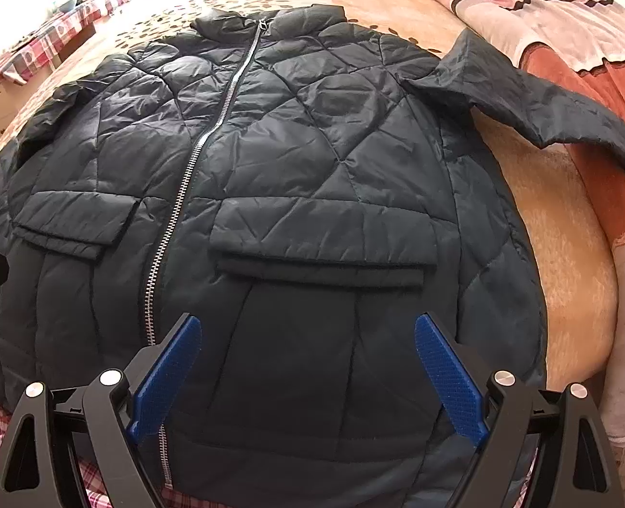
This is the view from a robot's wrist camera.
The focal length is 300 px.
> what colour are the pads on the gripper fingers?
The gripper pads are blue.
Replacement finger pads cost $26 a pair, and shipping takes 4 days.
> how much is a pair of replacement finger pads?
A pair of replacement finger pads costs $26.
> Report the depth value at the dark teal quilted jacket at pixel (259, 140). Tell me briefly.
210mm.
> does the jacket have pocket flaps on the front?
Yes, it does.
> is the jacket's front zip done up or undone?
The front zip is done up.
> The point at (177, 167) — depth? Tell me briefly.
Close to 195mm.
